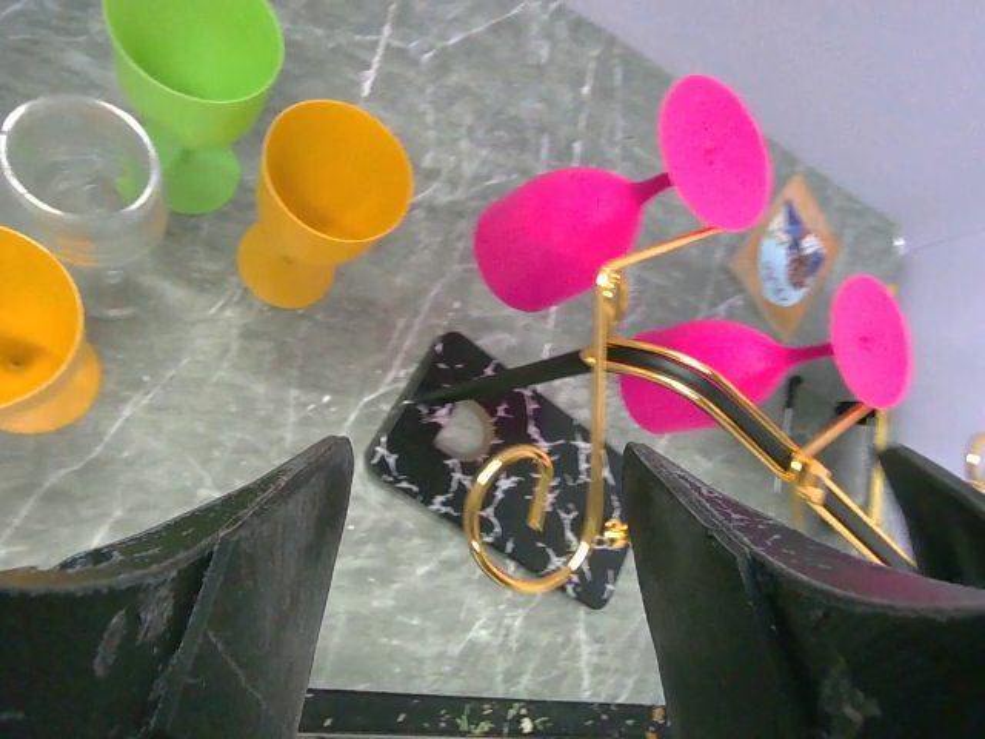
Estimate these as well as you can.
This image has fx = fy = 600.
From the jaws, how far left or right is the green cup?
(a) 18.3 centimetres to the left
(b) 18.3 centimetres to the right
(a)
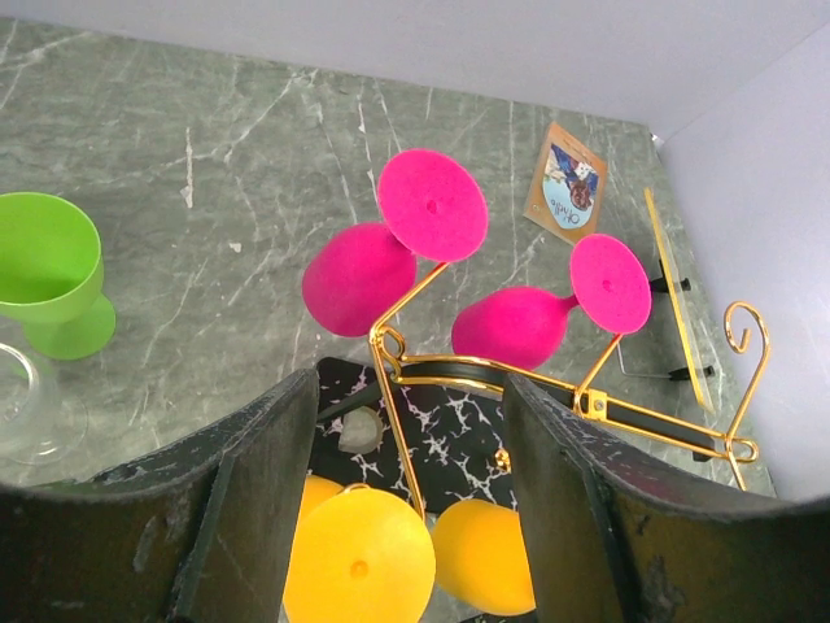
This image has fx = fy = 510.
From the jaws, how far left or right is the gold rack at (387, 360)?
1.8 centimetres to the left
